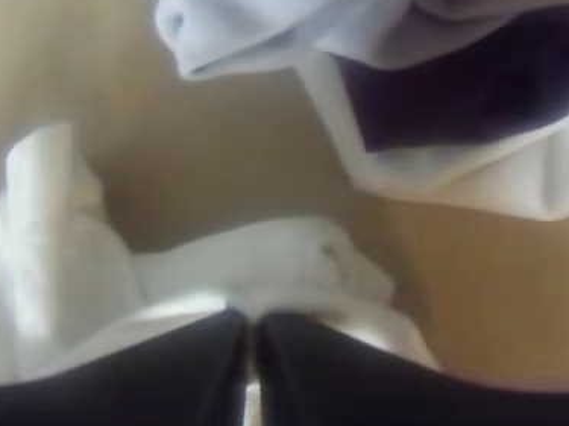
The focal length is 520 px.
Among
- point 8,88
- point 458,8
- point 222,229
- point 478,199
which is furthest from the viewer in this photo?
point 8,88

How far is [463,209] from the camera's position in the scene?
0.147m

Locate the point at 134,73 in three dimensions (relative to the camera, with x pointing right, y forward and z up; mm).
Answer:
(-54, 179, 51)

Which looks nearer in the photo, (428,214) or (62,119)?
(428,214)

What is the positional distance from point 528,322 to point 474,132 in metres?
0.061

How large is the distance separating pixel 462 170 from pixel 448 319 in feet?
0.149

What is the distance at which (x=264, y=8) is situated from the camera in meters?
0.081

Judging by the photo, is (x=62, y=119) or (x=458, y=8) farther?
(x=62, y=119)

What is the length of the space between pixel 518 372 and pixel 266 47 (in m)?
0.120

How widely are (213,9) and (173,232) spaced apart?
0.104 m

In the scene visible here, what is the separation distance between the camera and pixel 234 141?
0.550ft

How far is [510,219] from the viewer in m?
0.143

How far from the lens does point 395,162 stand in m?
0.141

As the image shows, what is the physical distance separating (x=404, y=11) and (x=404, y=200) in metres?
0.069

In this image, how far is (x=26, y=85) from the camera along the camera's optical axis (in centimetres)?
19.5

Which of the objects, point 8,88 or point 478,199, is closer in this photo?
point 478,199

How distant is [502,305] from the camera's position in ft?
0.470

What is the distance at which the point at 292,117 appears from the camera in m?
0.162

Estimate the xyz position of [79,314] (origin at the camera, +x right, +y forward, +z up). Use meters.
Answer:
(-0.052, 0.124, -0.026)

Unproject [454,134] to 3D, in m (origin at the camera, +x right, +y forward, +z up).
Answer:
(0.043, 0.127, 0.020)

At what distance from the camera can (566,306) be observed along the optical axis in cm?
13.8

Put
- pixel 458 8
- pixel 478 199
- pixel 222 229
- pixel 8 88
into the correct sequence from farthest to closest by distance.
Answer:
pixel 8 88
pixel 222 229
pixel 478 199
pixel 458 8

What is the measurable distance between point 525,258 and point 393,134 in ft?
0.179
